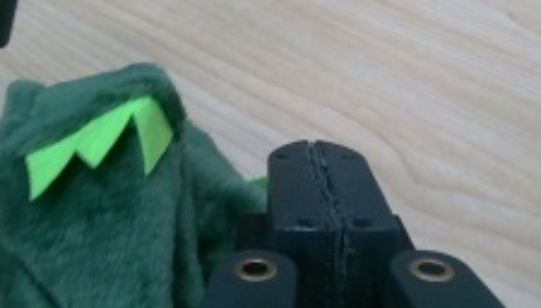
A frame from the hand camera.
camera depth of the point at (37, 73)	0.308 metres
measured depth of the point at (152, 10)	0.322 metres
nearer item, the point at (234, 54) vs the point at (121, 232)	the point at (121, 232)
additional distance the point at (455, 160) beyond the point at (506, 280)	0.033 metres
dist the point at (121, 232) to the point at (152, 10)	0.252 metres
